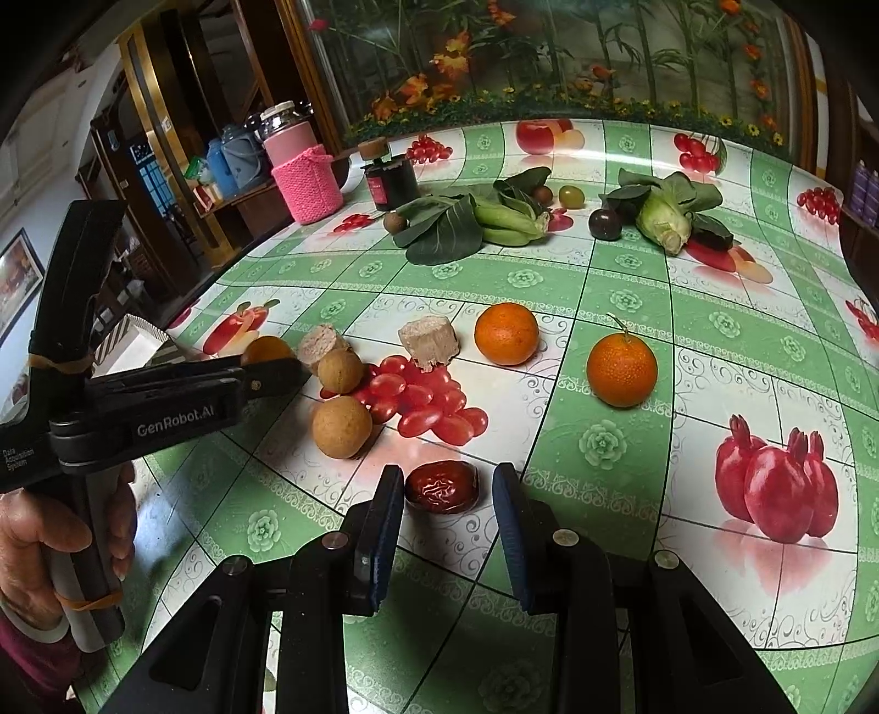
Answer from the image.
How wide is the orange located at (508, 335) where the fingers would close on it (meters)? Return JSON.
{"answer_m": 0.031}
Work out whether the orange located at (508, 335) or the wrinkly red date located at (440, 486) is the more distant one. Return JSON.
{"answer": "orange"}
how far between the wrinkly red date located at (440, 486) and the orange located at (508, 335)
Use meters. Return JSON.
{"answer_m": 0.074}
